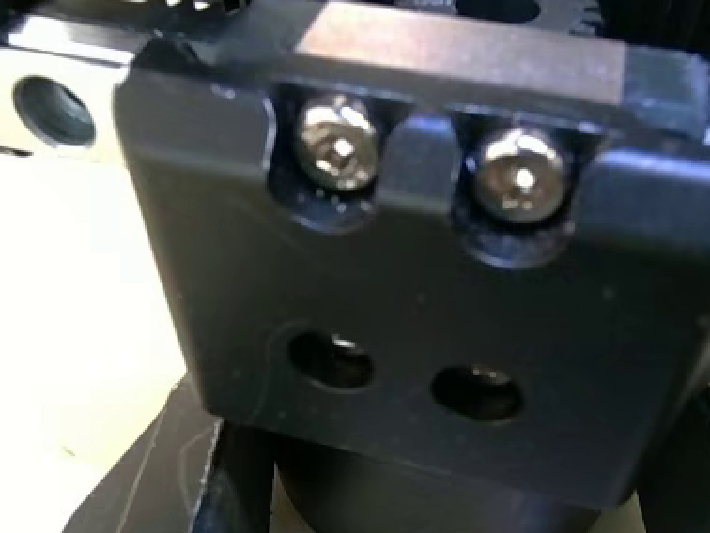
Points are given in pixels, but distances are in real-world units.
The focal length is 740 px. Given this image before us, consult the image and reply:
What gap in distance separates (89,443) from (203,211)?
0.206 feet

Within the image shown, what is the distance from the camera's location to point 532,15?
62 mm

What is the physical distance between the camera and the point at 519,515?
0.067 meters

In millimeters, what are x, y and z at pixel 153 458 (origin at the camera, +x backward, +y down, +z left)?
(-67, 18, 18)

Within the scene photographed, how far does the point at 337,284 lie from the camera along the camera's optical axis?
0.049 meters

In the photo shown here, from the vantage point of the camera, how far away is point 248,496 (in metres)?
0.072

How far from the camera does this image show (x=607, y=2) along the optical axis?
65 mm

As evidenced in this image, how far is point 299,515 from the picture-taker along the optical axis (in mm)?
90

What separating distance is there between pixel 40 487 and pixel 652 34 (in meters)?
0.088

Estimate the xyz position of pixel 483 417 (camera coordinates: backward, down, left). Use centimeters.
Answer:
(-5.2, 1.1, -0.9)

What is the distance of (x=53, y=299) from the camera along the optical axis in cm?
11.6

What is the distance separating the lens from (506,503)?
0.214 ft

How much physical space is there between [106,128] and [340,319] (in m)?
0.025

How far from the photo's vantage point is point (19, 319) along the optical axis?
114mm

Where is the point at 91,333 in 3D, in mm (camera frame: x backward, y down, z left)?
(-111, 10, 39)

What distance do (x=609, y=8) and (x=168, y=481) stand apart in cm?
5.7
